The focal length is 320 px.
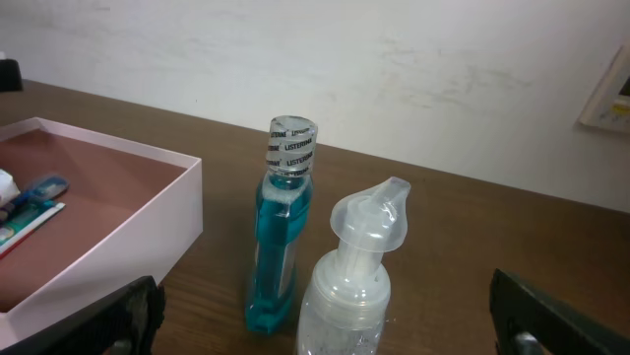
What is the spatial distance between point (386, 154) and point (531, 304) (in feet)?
1.80

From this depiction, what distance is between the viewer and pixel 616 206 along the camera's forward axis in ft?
1.89

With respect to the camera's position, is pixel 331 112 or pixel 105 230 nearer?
pixel 105 230

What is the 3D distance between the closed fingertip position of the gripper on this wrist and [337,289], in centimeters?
6.5

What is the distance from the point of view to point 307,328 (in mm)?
161

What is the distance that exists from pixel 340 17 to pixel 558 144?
1.416 feet

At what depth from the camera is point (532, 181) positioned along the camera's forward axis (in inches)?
23.04

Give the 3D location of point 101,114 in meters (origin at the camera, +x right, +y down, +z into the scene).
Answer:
(-0.390, -0.114, 0.588)

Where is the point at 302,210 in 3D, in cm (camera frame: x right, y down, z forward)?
(-0.6, 2.3, 21.5)

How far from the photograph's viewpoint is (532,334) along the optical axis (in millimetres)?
75

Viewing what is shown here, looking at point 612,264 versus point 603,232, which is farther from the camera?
point 603,232

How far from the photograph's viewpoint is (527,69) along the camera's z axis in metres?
0.50

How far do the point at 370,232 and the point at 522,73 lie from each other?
0.51 m

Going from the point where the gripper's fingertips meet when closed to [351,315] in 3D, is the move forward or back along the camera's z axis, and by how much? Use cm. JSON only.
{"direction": "forward", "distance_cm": 5.8}

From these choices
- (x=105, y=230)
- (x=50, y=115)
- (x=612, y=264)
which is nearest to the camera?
(x=105, y=230)

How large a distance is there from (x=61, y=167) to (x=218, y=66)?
12.82 inches

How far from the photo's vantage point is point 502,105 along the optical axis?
21.00 inches

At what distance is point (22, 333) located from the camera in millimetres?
161

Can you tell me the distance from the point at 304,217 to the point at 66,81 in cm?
71.7

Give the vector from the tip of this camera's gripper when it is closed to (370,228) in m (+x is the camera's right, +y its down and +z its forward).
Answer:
(0.027, -0.011, 0.053)

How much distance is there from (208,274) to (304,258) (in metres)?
0.10

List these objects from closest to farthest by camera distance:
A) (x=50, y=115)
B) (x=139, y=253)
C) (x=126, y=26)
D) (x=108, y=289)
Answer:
(x=108, y=289)
(x=139, y=253)
(x=50, y=115)
(x=126, y=26)

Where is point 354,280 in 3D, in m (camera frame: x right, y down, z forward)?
(0.021, 0.051, 0.156)

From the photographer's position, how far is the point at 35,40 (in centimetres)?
63.6

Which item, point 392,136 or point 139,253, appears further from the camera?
point 392,136

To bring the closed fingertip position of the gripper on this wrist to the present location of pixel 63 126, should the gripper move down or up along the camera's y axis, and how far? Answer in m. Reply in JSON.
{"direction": "up", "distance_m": 0.087}

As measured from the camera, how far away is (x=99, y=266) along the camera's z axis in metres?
0.20
